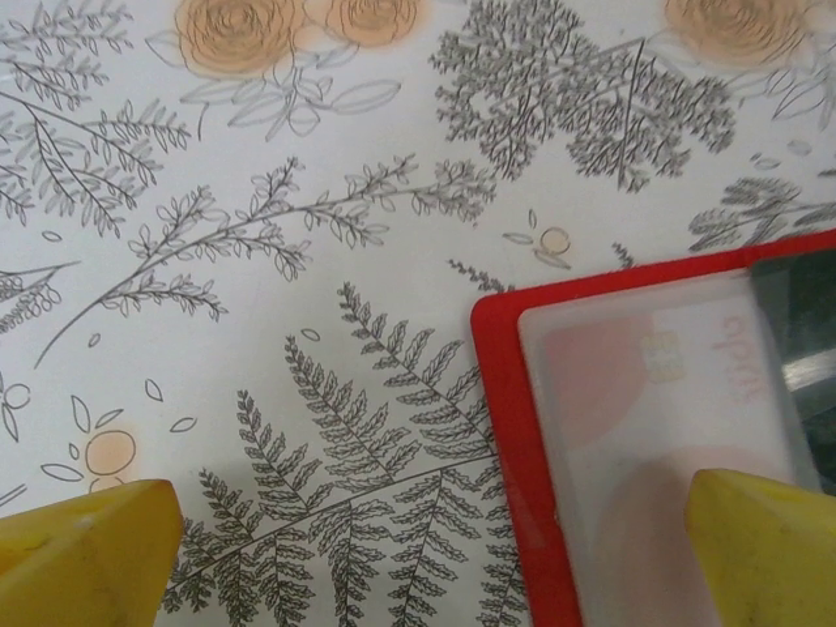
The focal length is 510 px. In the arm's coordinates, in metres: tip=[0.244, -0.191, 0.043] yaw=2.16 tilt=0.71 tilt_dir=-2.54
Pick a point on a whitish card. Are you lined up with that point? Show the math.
Whitish card: pixel (614, 392)
Spot straight below the gripper: (432, 488)
Gap right in the picture ≈ 0.045 m
Gap up in the picture ≈ 0.022 m
Picture right, in the arm's axes = (cos(yaw), sin(yaw)) = (cos(2.16), sin(2.16)) = (-0.556, 0.831)
Picture up, in the arm's axes = (-sin(yaw), cos(yaw)) = (-0.831, -0.556)
Move = gap right · picture right + gap up · picture up = 0.045 · (-0.556, 0.831) + 0.022 · (-0.831, -0.556) = (-0.043, 0.025) m
Target = tip + move = (0.244, -0.191) + (-0.043, 0.025) = (0.201, -0.166) m
Length of the move = √((-0.043)² + 0.025²) = 0.050 m
Lined up (within 0.02 m)? 0.050 ≥ 0.02, so no
